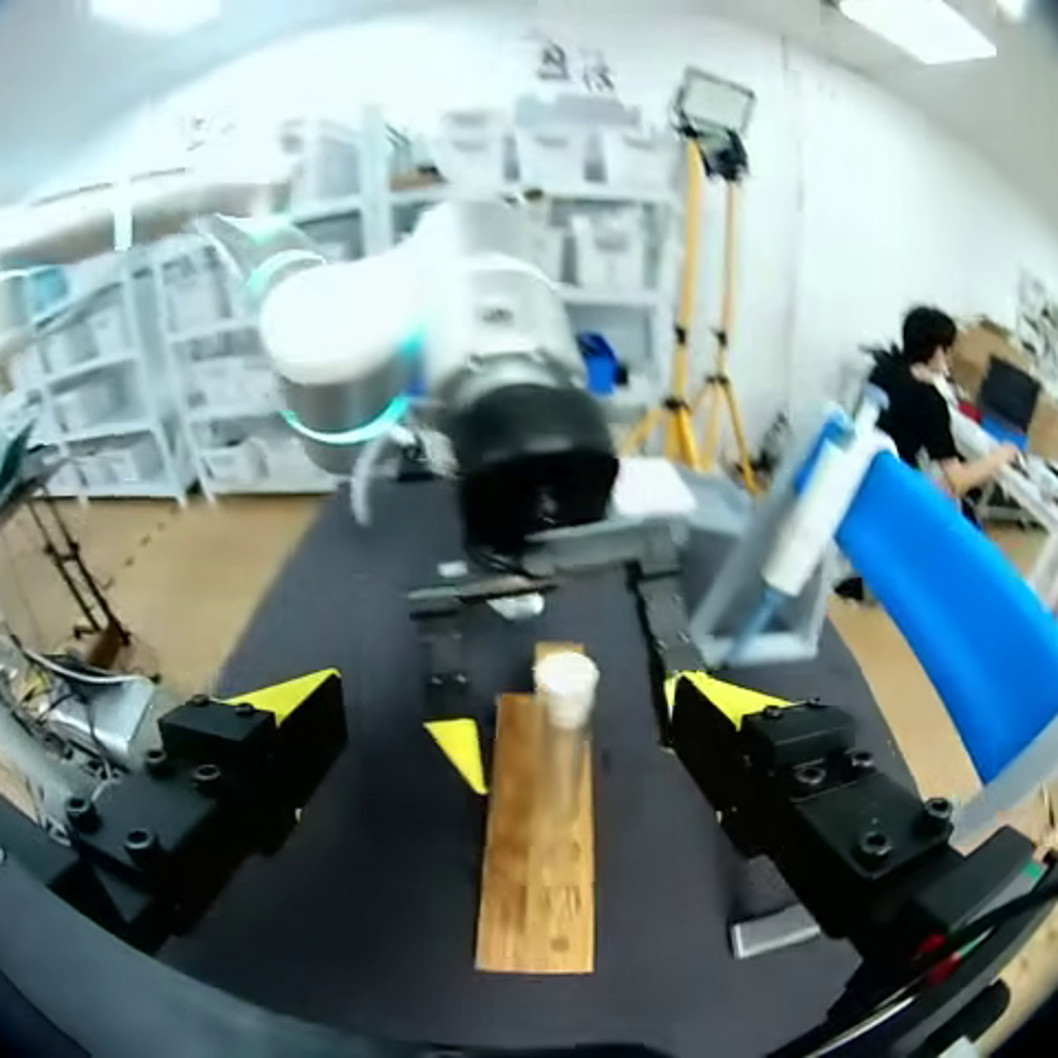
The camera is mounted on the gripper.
### How wide must the gripper open to fit around the white stopper @ column 569, row 677?
2.1 centimeters

### Depth reading at the white stopper @ column 569, row 677?
16.4 centimeters

